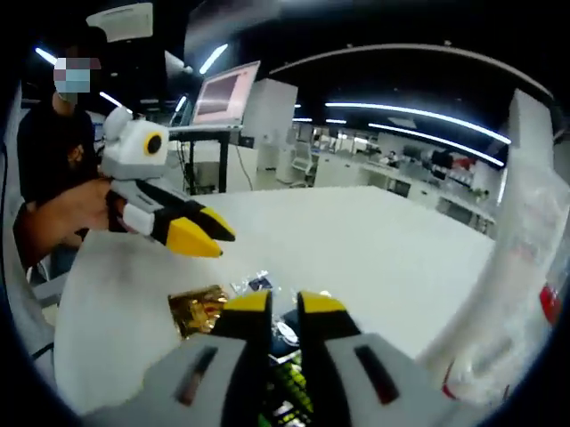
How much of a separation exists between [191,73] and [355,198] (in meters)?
1.585

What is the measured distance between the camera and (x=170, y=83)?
0.892 meters

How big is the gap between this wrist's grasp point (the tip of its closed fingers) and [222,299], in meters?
0.096

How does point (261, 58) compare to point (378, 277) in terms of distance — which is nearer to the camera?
point (378, 277)

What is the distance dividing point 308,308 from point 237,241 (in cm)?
20.8

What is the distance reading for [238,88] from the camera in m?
0.522

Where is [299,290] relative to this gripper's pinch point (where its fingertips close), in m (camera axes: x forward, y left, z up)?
(0.077, -0.007, -0.036)

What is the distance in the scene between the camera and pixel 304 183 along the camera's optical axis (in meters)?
3.620

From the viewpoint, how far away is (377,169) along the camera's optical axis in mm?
2474

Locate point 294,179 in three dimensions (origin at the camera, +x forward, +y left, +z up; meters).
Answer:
(3.788, -0.203, 0.671)

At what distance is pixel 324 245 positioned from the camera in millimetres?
307

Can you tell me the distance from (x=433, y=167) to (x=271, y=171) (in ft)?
14.193

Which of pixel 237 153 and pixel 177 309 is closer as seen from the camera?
pixel 177 309

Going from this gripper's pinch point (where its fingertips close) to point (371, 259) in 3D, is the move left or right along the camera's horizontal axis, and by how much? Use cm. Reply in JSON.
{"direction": "right", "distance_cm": 13.6}

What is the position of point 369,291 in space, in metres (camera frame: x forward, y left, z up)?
(0.214, -0.112, -0.105)

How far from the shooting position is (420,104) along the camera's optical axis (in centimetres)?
286.3

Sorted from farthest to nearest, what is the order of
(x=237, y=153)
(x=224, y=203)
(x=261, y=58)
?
(x=261, y=58)
(x=237, y=153)
(x=224, y=203)

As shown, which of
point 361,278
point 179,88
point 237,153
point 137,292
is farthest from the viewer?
point 237,153

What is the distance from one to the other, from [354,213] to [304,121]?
5.729 m

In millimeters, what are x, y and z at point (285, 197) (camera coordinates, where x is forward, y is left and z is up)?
(522, -3, 42)

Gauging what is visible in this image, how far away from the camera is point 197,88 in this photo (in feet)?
3.767

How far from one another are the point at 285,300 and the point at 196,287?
0.100m

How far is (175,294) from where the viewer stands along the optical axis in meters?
0.163

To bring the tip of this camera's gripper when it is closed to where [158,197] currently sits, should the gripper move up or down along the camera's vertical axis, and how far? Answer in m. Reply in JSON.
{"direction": "up", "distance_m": 0.072}

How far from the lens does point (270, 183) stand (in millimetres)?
3692

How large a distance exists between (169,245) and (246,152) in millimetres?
1943

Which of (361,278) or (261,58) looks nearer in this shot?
(361,278)
